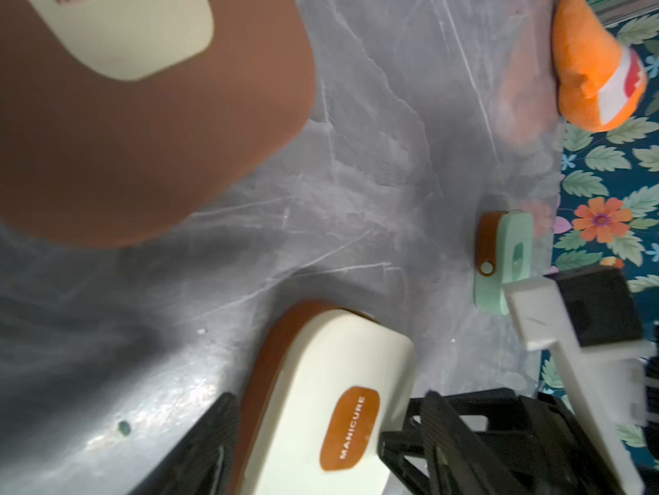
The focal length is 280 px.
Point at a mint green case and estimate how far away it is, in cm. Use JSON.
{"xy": [505, 257], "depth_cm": 29.1}
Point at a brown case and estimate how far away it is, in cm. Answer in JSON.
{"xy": [102, 149], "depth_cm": 6.8}
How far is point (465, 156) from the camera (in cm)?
26.3
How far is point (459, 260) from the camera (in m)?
0.279
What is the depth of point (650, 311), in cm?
53.5
